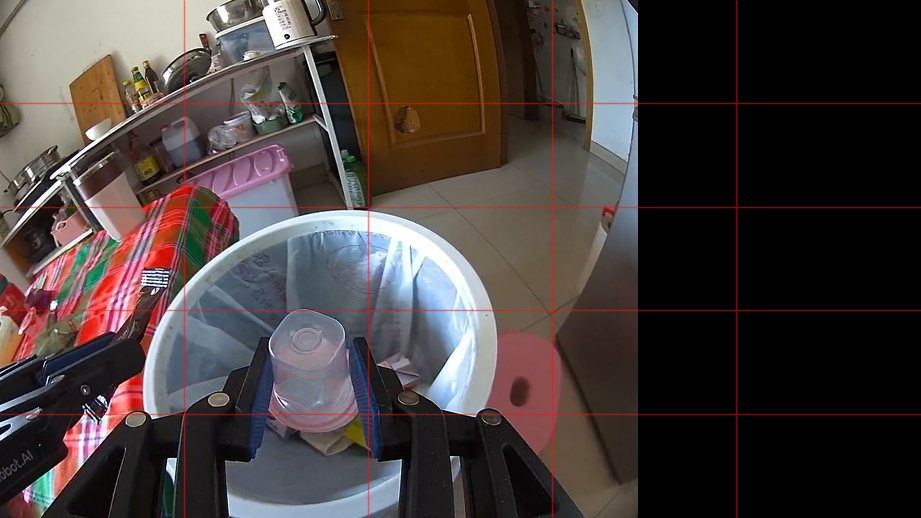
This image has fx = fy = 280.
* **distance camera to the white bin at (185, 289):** 22.6 cm
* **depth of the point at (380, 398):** 7.6 cm
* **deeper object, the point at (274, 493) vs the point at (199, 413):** the point at (274, 493)
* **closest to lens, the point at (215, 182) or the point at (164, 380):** the point at (164, 380)
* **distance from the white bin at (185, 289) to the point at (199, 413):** 18.2 cm
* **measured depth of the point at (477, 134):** 109.5 cm
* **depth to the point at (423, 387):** 22.3 cm
